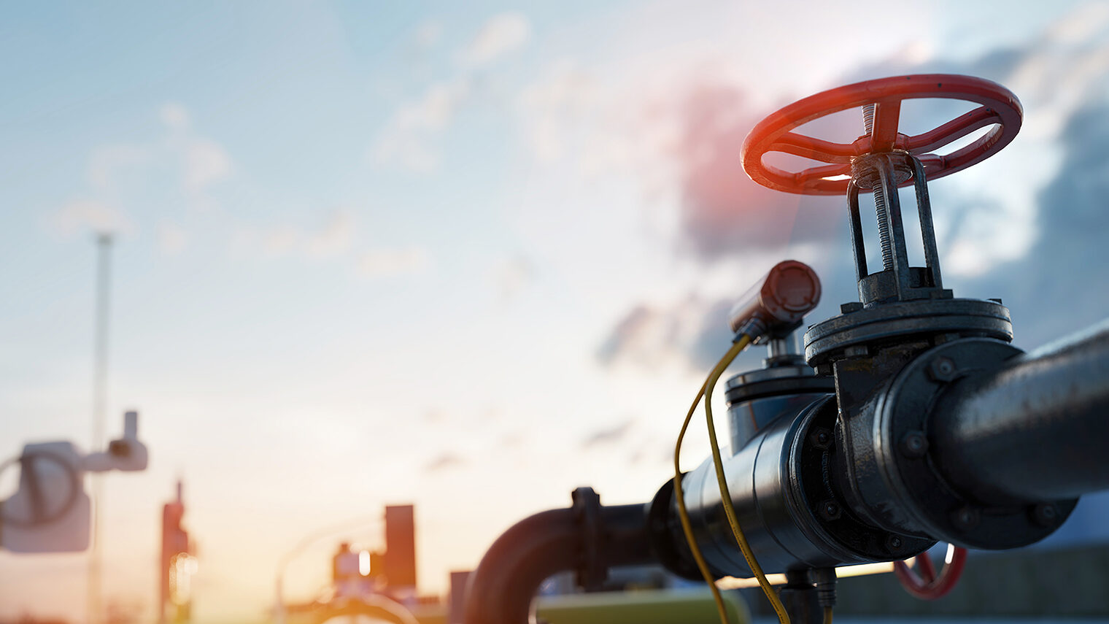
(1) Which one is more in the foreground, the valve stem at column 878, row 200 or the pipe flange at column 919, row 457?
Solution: the pipe flange
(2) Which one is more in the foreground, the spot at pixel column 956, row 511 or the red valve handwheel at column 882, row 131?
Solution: the spot at pixel column 956, row 511
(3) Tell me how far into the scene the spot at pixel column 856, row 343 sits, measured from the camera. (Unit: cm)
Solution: around 150.3 cm
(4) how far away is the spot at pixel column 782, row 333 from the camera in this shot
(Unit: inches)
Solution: around 79.2 in
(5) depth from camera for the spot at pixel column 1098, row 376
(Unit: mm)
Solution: around 1153 mm
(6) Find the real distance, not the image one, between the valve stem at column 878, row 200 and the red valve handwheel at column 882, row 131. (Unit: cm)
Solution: around 8.9 cm
